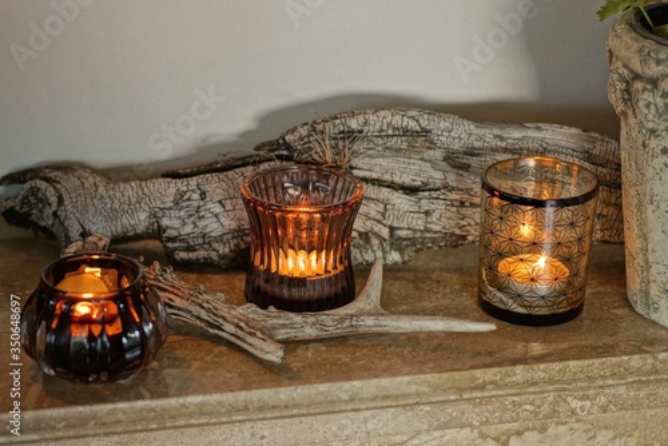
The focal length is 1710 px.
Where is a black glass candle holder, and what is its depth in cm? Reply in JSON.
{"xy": [92, 319], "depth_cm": 95.3}
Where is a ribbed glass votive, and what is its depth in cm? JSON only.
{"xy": [301, 237], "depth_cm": 104.0}
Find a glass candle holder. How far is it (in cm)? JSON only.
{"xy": [535, 239], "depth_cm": 104.9}
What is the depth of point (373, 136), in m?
1.107
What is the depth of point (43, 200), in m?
1.095
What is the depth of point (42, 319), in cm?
95.9
